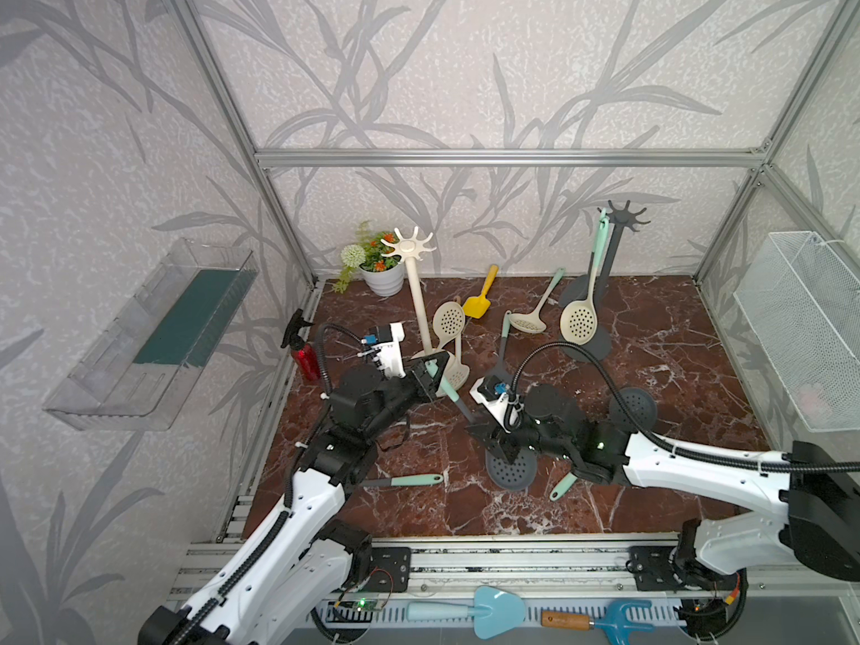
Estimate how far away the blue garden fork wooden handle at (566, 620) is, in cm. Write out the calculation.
Opposite edges: (540, 616), (593, 623)
Real size ≈ 8.8 cm
Size in the image = sqrt((593 - 540)^2 + (623 - 616)^2) = 53 px
Focal length ≈ 410 px
Distance = focal length * real size / size in the image = 410 * 8.8 / 53 = 68.1 cm
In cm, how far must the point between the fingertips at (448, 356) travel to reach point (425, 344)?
19.4
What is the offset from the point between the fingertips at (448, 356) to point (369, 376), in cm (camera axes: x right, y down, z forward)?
-9.2, 1.0, -17.1
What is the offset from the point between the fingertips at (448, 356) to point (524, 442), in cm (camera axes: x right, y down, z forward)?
13.0, 12.5, -9.7
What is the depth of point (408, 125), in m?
0.92
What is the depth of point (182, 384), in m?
0.62
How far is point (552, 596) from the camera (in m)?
0.73
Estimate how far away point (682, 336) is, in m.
1.10
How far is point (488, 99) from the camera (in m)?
0.88
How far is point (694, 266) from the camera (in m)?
1.25
